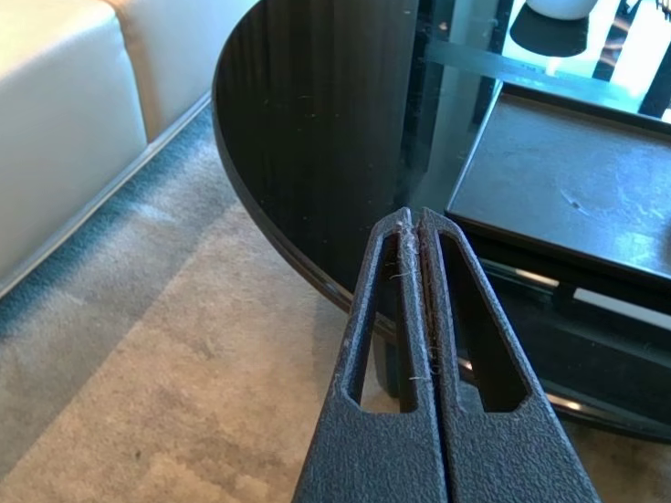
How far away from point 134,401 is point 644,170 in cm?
74.5

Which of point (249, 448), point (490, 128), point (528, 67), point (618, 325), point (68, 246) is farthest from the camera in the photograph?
point (68, 246)

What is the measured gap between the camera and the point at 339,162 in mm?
586

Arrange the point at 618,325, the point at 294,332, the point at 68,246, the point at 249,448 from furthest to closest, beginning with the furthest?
1. the point at 68,246
2. the point at 294,332
3. the point at 249,448
4. the point at 618,325

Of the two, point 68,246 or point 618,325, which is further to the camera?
point 68,246

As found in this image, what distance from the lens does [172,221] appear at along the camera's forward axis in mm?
1165

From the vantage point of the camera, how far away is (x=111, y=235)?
1145mm

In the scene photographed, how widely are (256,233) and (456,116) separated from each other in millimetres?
577

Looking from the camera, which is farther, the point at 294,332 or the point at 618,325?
the point at 294,332

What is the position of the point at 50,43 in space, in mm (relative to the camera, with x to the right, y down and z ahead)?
(-379, -277, 813)

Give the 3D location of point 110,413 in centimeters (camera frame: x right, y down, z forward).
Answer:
(-32.8, 23.7, 87.7)

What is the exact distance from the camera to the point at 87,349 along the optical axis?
3.151 ft

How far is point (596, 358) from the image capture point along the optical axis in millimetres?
435

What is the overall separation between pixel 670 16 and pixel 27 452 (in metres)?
1.114

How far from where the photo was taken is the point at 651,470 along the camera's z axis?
82.4 centimetres

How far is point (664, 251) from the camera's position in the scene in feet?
1.670

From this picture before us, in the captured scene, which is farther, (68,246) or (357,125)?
(68,246)

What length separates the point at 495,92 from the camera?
690 mm

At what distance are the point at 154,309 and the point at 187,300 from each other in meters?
0.055

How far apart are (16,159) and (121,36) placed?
265 millimetres

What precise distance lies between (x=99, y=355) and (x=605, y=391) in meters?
0.781

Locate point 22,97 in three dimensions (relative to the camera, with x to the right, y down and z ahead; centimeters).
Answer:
(-40.2, -19.8, 78.4)

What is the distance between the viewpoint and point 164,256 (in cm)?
110.4
